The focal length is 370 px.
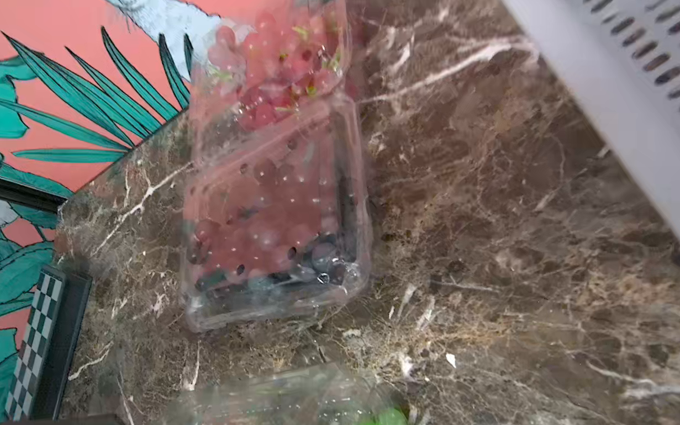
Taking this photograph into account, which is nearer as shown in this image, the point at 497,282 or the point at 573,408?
the point at 573,408

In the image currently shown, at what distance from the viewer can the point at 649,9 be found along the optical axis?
0.226 metres

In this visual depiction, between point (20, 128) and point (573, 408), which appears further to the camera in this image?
point (20, 128)

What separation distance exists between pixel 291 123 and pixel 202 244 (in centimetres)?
10.9

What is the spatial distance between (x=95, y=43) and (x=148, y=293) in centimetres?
29.1

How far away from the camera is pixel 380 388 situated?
25.1 centimetres

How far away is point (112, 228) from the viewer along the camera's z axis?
55.2cm

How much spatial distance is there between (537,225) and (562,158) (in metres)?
0.040

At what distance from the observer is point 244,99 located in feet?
1.037

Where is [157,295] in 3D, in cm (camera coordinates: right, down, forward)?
(-22.8, 9.7, 43.7)

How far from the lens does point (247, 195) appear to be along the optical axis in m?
0.269

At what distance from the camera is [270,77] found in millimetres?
312

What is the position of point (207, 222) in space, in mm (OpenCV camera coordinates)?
(-104, 9, 285)

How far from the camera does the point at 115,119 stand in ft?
1.856

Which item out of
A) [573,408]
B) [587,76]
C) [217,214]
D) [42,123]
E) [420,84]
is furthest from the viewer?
[42,123]

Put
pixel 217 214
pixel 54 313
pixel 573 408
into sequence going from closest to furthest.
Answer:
pixel 573 408
pixel 217 214
pixel 54 313

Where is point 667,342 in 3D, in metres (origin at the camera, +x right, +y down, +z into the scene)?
(0.155, 0.059, 0.184)

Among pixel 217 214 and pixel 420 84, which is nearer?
pixel 217 214

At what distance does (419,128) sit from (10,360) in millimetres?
802

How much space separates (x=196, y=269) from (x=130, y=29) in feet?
1.053

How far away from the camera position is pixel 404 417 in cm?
23.4

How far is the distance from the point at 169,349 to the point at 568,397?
1.234 feet

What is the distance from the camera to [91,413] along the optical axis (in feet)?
1.497
